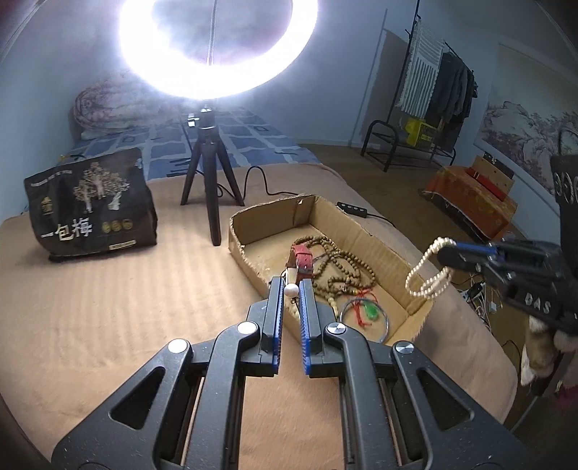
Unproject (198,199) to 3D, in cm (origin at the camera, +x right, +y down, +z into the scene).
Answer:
(-18.3, -5.7, 41.7)

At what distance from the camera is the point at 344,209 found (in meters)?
0.47

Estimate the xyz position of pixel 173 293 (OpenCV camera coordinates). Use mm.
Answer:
(-151, 84, 252)

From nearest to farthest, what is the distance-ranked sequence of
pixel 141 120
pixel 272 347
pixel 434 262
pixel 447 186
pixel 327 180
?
1. pixel 272 347
2. pixel 327 180
3. pixel 141 120
4. pixel 434 262
5. pixel 447 186

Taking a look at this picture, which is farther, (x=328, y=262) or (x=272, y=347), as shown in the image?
(x=328, y=262)

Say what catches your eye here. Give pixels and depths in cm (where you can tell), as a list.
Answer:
- pearl strand [428,275]
- single pale bead [291,289]: 15.3 cm
- tan bed cover [119,297]: 22.2 cm
- cardboard box [376,249]: 31.4 cm

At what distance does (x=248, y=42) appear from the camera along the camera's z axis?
0.686 feet

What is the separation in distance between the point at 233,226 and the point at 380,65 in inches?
88.28

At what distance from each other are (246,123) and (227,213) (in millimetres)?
763

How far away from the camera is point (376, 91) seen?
1785 mm

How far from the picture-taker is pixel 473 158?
6.721 ft

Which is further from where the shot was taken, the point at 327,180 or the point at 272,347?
the point at 327,180

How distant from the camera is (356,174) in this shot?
1554mm

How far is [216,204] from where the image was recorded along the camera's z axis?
32.9 cm

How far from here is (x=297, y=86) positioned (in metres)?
1.49

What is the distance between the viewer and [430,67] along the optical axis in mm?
1319

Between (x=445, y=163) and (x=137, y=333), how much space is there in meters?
3.56

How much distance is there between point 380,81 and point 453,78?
769mm
